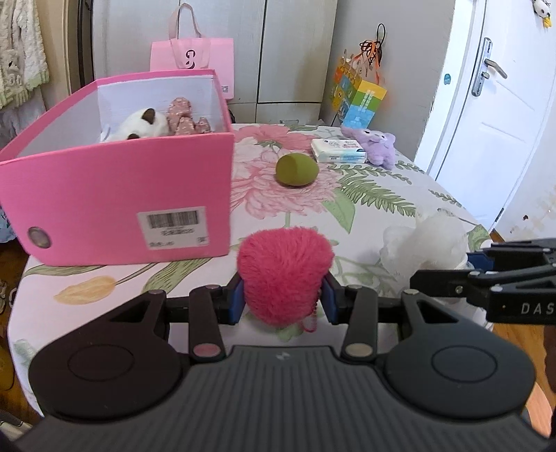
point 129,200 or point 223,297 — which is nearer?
point 223,297

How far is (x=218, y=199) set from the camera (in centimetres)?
17.5

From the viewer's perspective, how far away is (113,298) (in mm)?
163

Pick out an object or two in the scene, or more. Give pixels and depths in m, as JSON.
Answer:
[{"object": "green sponge", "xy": [297, 169], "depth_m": 0.301}, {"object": "white plush cat", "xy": [142, 127], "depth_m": 0.262}, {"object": "floral fabric toy", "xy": [182, 113], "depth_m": 0.304}, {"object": "pink box", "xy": [122, 195], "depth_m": 0.148}, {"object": "pink pompom", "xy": [283, 269], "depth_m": 0.130}]

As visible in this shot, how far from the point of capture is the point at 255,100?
1083 millimetres

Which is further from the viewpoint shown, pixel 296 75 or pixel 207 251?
pixel 296 75

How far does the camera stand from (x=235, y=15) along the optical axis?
794 mm

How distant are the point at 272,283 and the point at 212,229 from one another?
0.272 feet

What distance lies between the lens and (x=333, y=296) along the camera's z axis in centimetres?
11.4

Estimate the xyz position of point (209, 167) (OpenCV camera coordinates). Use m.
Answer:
(-0.045, -0.030, 0.156)

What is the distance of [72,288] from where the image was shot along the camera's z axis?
15.9 cm

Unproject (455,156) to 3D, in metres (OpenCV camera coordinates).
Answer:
(0.636, -0.216, 0.772)

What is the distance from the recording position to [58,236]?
0.494ft

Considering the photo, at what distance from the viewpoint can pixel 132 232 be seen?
0.558 feet

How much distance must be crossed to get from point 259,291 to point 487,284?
4.86 inches

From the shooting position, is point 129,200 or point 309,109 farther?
point 309,109

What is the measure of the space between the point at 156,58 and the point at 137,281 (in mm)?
887

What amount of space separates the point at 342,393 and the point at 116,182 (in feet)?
0.54
